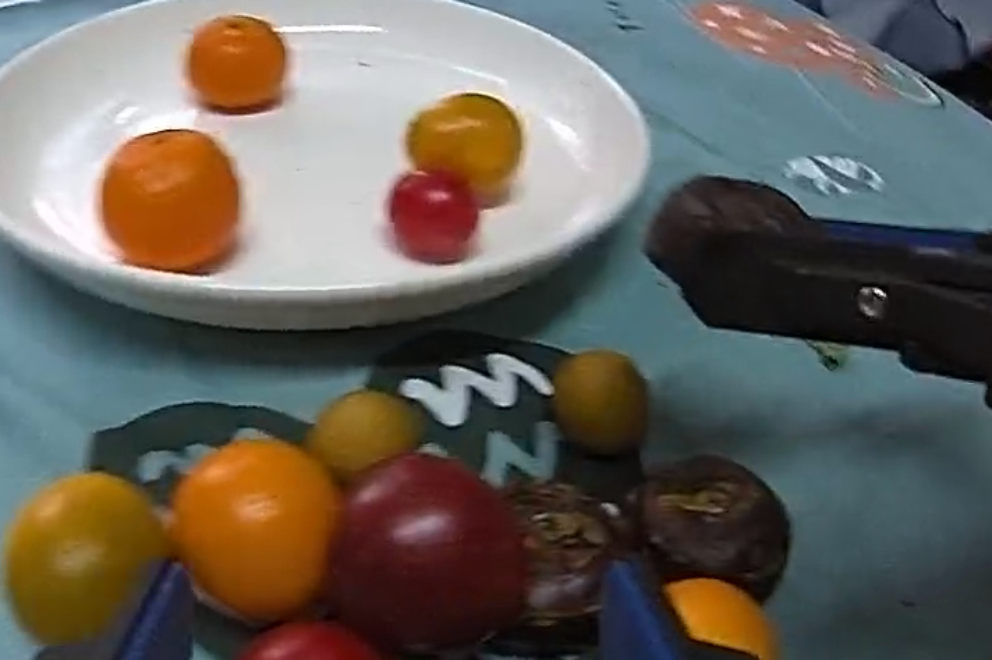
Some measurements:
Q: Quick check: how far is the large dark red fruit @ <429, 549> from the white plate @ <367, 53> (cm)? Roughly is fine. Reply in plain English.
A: 30 cm or so.
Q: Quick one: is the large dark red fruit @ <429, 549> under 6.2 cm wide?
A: yes
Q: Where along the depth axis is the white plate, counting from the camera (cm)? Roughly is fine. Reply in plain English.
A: Estimated at 40 cm.
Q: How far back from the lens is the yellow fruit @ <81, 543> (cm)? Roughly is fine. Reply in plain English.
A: Roughly 16 cm from the viewpoint.
